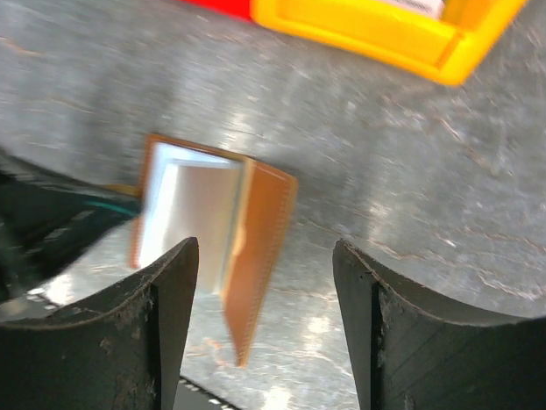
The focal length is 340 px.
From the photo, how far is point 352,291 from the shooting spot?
0.115 metres

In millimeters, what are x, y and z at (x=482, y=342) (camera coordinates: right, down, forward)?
(29, 19, 47)

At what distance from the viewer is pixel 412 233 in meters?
0.226

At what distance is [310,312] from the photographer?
24.6 cm

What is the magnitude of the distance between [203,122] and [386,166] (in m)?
0.128

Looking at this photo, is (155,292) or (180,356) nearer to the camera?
(155,292)

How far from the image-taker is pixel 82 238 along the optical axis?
0.214 m

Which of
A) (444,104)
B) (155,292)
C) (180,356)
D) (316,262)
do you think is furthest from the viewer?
(316,262)

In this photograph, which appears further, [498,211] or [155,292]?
[498,211]

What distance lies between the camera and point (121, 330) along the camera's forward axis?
0.070 meters

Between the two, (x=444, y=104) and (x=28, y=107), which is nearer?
(x=444, y=104)

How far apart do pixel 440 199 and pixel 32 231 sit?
244mm

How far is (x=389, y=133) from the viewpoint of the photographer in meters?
0.220

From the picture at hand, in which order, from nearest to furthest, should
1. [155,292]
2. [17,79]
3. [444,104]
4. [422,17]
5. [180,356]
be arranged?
[155,292] < [180,356] < [422,17] < [444,104] < [17,79]

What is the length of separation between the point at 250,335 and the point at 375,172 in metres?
0.149

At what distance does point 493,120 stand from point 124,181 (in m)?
0.254

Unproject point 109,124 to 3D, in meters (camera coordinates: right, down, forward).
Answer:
(-0.122, -0.060, 0.253)

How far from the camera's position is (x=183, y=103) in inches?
9.46

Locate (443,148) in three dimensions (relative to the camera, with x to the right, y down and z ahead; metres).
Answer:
(0.107, -0.035, 0.215)

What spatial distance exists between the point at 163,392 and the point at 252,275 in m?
0.146

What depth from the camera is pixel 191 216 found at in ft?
0.824

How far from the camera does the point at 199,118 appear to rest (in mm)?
240

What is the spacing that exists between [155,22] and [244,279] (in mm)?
190
